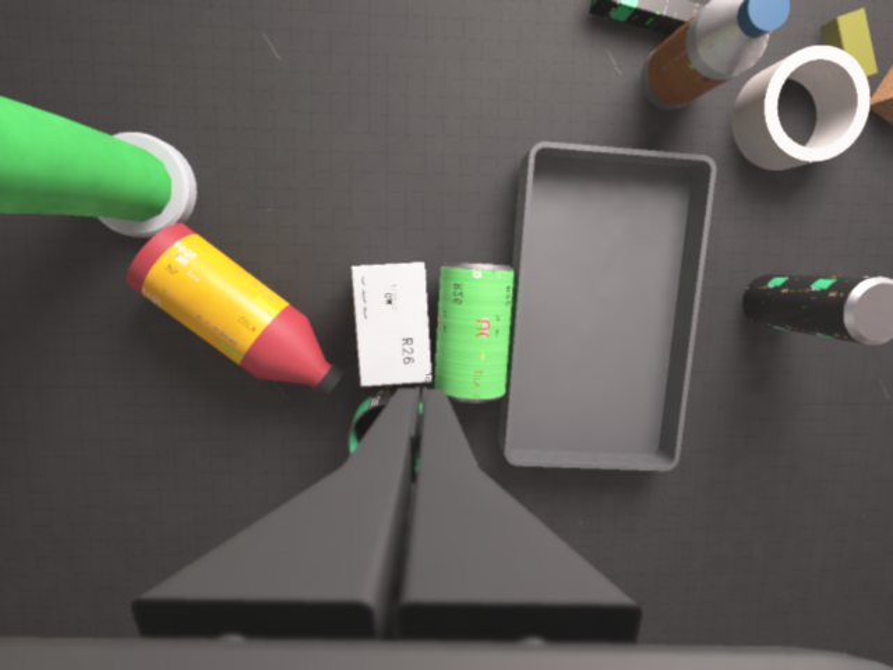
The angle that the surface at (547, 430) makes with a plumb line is 90°.
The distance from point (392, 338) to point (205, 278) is 16.2 centimetres.
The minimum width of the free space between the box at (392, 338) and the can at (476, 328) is 0.6 centimetres.
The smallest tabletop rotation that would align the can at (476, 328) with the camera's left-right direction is 87°.
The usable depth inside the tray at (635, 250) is 3.4 centimetres.
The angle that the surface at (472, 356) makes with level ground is 6°.
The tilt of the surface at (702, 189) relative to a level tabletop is 89°.
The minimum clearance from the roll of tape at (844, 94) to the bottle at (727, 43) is 4.0 centimetres.
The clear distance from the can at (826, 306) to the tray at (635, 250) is 6.4 centimetres.
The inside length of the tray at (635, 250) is 28.9 centimetres.
